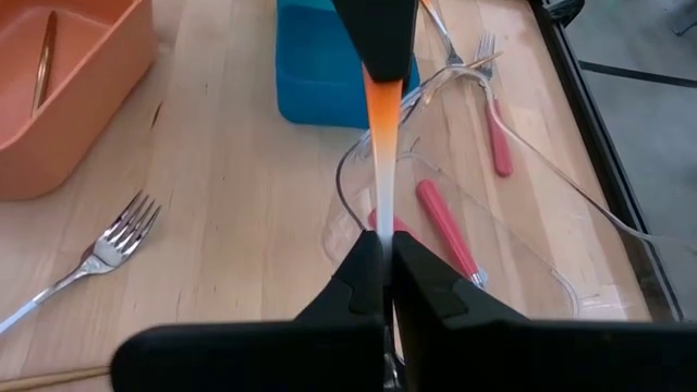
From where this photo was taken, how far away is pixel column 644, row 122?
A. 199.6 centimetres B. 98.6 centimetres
A
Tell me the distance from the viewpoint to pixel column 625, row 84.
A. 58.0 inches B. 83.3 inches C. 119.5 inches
B
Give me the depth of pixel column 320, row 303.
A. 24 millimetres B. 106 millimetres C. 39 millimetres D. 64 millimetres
D
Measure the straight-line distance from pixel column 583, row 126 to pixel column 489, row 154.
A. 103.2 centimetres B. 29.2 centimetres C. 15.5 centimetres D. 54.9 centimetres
C
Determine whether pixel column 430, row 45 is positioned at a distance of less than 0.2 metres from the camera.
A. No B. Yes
A
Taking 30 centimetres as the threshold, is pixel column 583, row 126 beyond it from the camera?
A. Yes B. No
A
